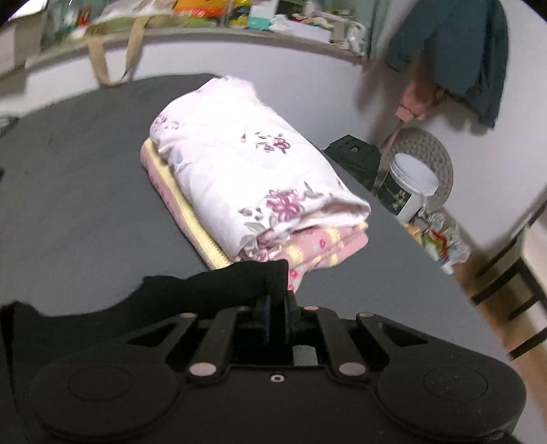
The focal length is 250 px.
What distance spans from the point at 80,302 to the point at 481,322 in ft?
1.47

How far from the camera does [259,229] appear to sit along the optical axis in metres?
0.17

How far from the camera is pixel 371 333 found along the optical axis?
2.88 inches

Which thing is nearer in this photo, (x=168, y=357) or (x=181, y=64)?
(x=168, y=357)

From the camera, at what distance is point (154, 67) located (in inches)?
21.02

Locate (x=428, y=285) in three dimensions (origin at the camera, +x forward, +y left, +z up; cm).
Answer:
(26.4, -17.9, -5.7)

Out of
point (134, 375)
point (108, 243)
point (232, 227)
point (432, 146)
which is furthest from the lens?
point (432, 146)

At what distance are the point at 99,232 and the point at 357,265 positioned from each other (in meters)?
0.28

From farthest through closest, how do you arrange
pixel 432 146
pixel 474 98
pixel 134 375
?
pixel 432 146 → pixel 474 98 → pixel 134 375

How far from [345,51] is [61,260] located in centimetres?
109.5

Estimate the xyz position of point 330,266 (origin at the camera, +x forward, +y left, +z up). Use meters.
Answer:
(0.253, -0.052, -0.029)

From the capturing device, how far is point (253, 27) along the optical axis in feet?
2.00

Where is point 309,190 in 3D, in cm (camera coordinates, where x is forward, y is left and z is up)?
(19.9, -2.5, 3.7)

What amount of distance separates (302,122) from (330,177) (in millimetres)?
918

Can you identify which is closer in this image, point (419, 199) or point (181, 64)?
point (181, 64)

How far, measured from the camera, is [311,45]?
732 millimetres

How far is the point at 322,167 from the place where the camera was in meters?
0.23

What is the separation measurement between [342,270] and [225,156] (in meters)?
0.16

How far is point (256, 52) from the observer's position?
0.67m

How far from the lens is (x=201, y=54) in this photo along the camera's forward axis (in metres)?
0.58

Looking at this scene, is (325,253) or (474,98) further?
(474,98)

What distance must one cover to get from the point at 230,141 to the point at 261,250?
0.12 meters

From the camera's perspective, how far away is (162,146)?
234mm
